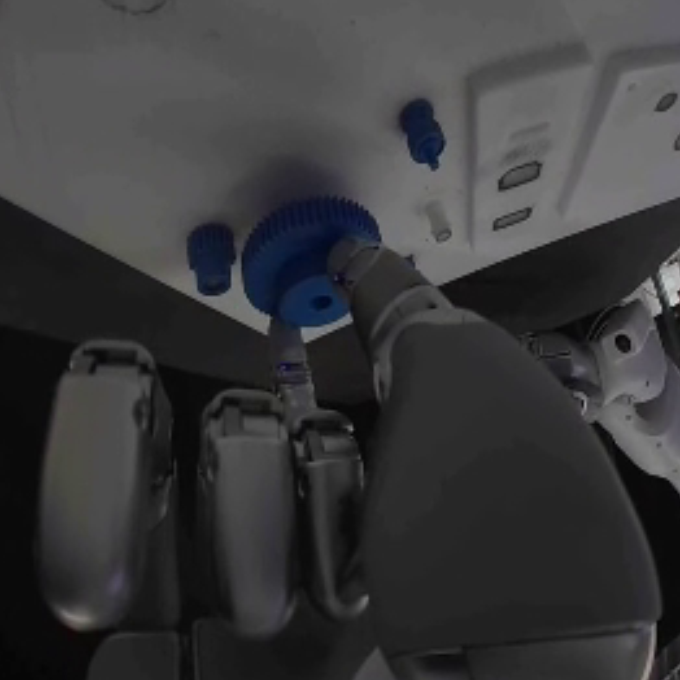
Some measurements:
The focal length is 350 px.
Input: depth of the spot at pixel <613, 234> relative to the spot at pixel <655, 138>, how much more
(Unit: cm)
Output: ~12.3cm.
Input: depth of the spot at pixel <600, 138> relative to the spot at pixel <642, 105>, how much more
(Unit: cm)
Output: ~2.1cm.
Input: depth of the spot at pixel <76, 317> relative to the spot at pixel <369, 89>, how much more
(Unit: cm)
Output: ~6.0cm.
Input: What's the camera's distance to the spot at pixel <525, 9>, in cm?
Output: ~8.6cm.
Input: What is the distance between the spot at pixel <76, 317> and the spot at pixel <655, 138>, measured point to point, in cm?
Output: ~33.7cm.
